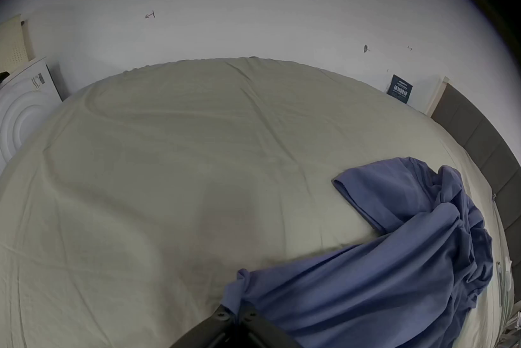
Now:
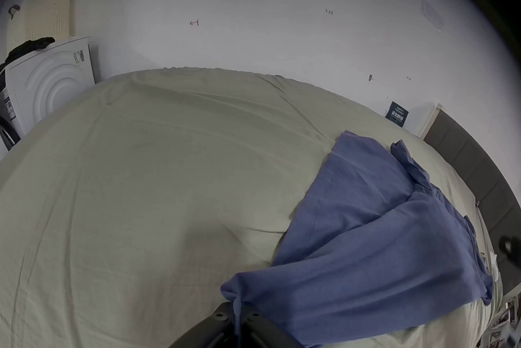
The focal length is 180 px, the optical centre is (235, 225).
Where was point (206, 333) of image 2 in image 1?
on the gripper
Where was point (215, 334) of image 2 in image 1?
on the gripper
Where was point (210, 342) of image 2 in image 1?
on the gripper
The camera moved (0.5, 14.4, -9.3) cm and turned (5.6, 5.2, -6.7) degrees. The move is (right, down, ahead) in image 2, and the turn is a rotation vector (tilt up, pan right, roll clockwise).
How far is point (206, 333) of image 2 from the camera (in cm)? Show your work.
In image 1: it moves with the camera, so can't triangulate
Depth ≈ 7.2 cm
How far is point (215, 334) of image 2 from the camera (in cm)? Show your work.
In image 1: it moves with the camera, so can't triangulate
Depth ≈ 7.3 cm
